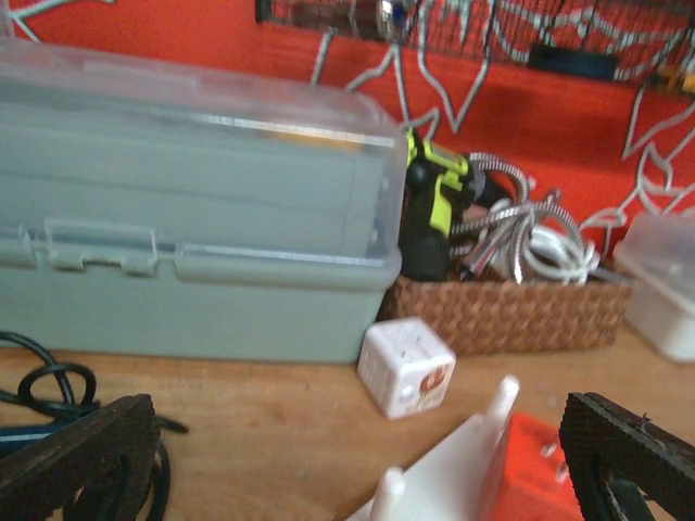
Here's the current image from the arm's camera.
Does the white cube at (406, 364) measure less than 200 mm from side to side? yes
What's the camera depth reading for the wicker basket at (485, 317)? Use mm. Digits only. 398
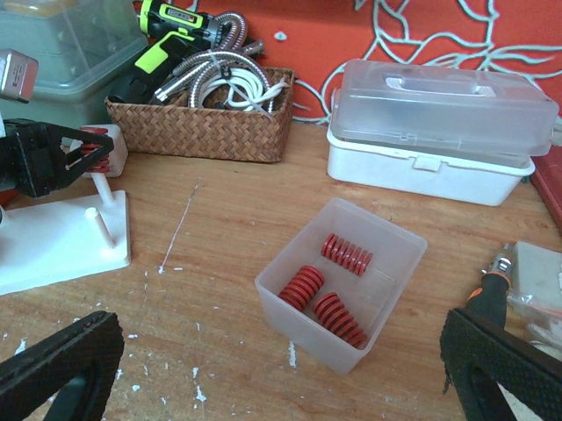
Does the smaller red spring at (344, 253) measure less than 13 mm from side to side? no
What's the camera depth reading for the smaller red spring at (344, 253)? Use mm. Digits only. 382
